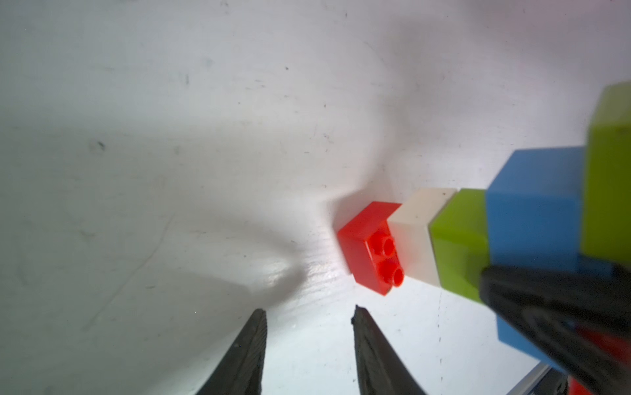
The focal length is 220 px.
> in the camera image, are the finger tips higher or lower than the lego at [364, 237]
Lower
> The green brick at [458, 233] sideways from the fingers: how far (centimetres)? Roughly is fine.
Right 6 centimeters
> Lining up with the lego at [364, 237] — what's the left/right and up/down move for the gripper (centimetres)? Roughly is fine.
Right 2 centimeters / up 3 centimeters
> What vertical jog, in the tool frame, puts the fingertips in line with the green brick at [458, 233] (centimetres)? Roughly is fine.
Up 4 centimeters
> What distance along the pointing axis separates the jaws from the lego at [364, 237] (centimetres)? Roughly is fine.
Around 2 centimeters
